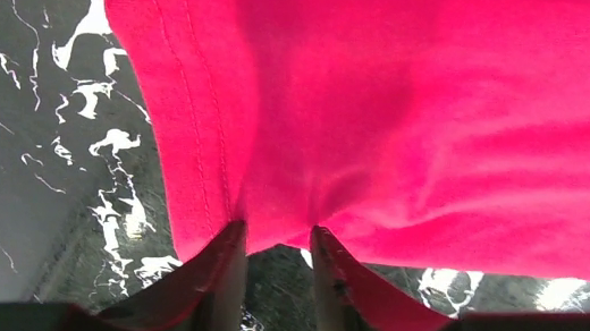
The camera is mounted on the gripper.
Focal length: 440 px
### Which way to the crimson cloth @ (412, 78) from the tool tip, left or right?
right

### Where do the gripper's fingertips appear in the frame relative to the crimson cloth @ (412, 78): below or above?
below

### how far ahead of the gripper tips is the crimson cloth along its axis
~1.6 cm

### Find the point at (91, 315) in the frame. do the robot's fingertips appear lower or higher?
higher

